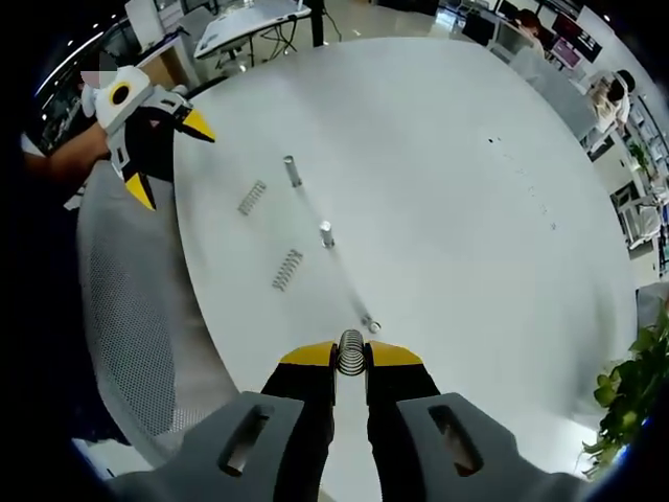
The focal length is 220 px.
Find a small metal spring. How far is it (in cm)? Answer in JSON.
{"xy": [294, 258], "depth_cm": 27.3}
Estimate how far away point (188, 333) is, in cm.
24.3
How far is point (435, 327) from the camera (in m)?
0.25
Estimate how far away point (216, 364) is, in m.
0.24
